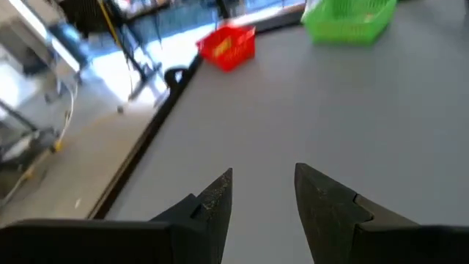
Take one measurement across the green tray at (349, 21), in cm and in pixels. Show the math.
Real span ≈ 16.0 cm
Opposite edges: (302, 22), (388, 22)
Span in the image = 388 - 302 = 86 px
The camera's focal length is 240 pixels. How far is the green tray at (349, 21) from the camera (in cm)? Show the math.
Distance from the camera = focal length * real span / span in the image = 240 * 16.0 / 86 = 44.7 cm
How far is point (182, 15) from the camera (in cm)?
327.7
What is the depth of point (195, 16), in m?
3.269
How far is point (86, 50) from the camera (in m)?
3.633
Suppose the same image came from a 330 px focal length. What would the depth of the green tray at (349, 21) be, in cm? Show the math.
Distance from the camera = focal length * real span / span in the image = 330 * 16.0 / 86 = 61.4 cm
